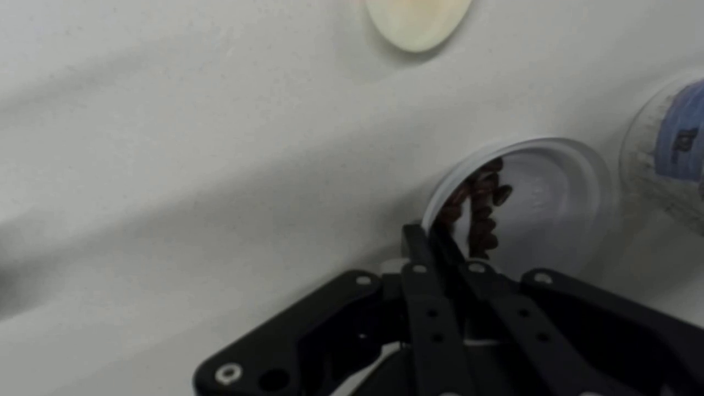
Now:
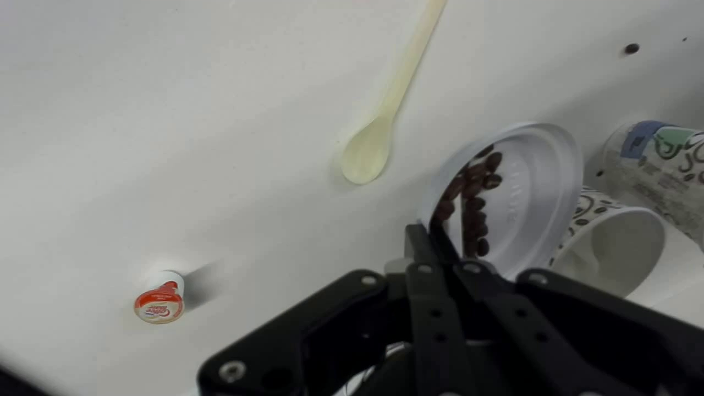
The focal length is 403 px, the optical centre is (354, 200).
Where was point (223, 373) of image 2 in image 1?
on the gripper
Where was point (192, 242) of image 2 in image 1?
out of view
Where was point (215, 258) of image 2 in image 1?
[28, 202]
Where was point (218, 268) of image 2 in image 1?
[39, 229]
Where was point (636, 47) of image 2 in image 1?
out of view
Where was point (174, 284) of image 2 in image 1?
out of view
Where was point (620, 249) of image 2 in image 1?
out of view
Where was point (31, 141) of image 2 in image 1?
out of view
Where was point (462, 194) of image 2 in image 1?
moved
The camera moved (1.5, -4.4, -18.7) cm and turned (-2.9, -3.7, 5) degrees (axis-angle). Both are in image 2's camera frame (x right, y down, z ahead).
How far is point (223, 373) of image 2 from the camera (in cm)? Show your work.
In image 1: it moves with the camera, so can't triangulate
Estimated depth ≈ 8.5 cm
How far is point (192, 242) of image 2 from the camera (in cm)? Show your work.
In image 1: out of view, so can't triangulate
Estimated depth ≈ 31.4 cm
